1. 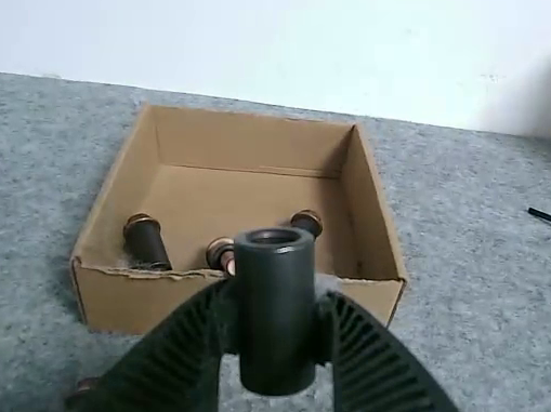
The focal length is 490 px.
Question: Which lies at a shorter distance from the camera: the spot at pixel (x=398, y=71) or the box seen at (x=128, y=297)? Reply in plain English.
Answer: Of the spot at pixel (x=398, y=71) and the box seen at (x=128, y=297), the camera is closer to the box seen at (x=128, y=297).

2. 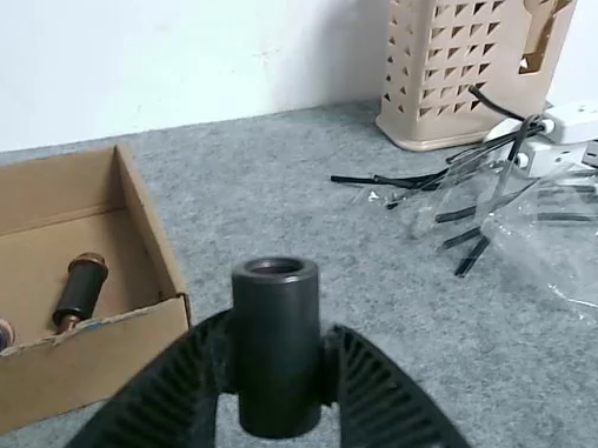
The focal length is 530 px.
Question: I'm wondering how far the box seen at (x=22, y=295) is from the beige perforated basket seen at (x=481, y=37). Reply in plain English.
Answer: The segment joining the beige perforated basket seen at (x=481, y=37) and the box seen at (x=22, y=295) has a length of 38.8cm.

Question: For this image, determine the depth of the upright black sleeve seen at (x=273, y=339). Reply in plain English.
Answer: The depth of the upright black sleeve seen at (x=273, y=339) is 11.6cm.

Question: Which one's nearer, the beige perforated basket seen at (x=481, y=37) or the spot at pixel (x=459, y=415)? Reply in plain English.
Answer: Between the beige perforated basket seen at (x=481, y=37) and the spot at pixel (x=459, y=415), the one closer to the camera is the spot at pixel (x=459, y=415).

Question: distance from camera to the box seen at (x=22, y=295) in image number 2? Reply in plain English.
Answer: As far as I can tell, the box seen at (x=22, y=295) in image number 2 is 31.3cm from the camera.

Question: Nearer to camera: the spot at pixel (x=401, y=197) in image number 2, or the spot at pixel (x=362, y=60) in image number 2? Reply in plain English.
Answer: Between the spot at pixel (x=362, y=60) in image number 2 and the spot at pixel (x=401, y=197) in image number 2, the nearer to the camera turns out to be the spot at pixel (x=401, y=197) in image number 2.

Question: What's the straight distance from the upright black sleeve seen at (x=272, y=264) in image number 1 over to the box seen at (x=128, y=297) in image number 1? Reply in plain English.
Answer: The distance from the upright black sleeve seen at (x=272, y=264) in image number 1 to the box seen at (x=128, y=297) in image number 1 is 14.6cm.

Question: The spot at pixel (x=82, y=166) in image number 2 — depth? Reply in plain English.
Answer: The range from the camera to the spot at pixel (x=82, y=166) in image number 2 is 35.8cm.

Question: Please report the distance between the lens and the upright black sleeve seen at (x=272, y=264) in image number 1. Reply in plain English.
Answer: From the lens, the upright black sleeve seen at (x=272, y=264) in image number 1 is about 11.5cm away.

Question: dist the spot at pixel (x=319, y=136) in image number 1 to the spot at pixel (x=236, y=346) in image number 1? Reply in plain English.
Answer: The spot at pixel (x=236, y=346) in image number 1 lies at a distance from the spot at pixel (x=319, y=136) in image number 1 of about 25.8cm.

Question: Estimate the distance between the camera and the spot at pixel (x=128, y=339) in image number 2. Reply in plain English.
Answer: The camera depth at the spot at pixel (x=128, y=339) in image number 2 is 23.9cm.

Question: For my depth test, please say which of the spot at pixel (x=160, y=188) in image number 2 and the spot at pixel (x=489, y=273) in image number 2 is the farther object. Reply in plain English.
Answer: Of the spot at pixel (x=160, y=188) in image number 2 and the spot at pixel (x=489, y=273) in image number 2, the one with the larger depth is the spot at pixel (x=160, y=188) in image number 2.

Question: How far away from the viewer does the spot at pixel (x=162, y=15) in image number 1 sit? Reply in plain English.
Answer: Looking through the camera, the spot at pixel (x=162, y=15) in image number 1 is about 44.2cm away.

